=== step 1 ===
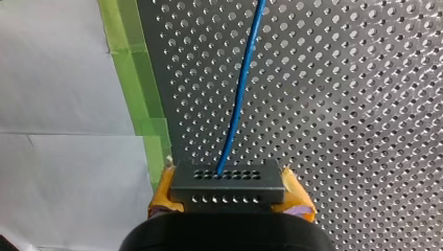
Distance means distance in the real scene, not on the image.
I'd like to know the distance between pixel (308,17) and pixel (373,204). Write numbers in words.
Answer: two hundred eighty-two millimetres
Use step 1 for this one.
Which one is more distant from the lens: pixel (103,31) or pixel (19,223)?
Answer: pixel (19,223)
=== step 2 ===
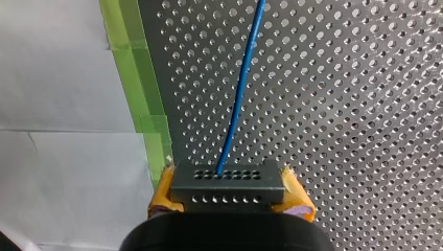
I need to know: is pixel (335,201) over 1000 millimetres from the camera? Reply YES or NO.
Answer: NO
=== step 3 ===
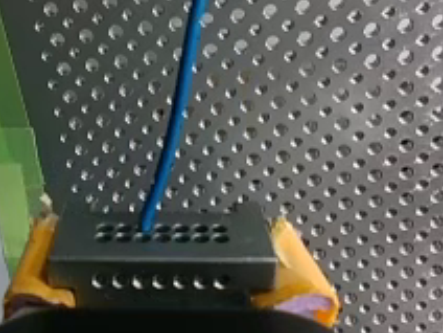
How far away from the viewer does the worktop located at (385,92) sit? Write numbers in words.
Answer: four hundred twenty millimetres
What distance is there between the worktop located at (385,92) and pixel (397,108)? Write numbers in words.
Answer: thirteen millimetres
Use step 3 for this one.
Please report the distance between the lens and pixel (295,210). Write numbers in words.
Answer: four hundred fifty-eight millimetres
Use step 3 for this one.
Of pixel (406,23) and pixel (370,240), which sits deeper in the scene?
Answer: pixel (370,240)
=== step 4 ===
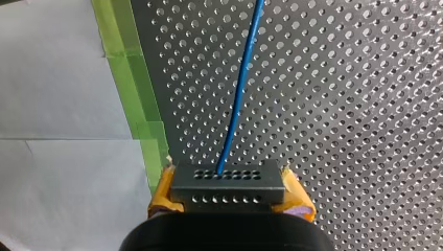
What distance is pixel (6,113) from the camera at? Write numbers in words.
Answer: four hundred seventy-eight millimetres
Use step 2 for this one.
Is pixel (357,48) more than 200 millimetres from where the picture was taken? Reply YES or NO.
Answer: YES
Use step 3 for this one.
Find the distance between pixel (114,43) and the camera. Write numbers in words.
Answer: four hundred seven millimetres
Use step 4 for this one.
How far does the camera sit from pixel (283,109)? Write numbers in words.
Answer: four hundred eighteen millimetres
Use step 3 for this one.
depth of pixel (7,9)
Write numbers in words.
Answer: three hundred ninety-eight millimetres
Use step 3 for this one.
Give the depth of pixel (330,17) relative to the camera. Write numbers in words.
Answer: four hundred millimetres
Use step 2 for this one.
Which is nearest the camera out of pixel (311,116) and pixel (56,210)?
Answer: pixel (311,116)
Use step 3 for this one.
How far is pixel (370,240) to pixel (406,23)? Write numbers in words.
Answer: one hundred fifty-five millimetres
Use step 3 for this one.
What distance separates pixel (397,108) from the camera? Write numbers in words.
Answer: four hundred twenty-five millimetres
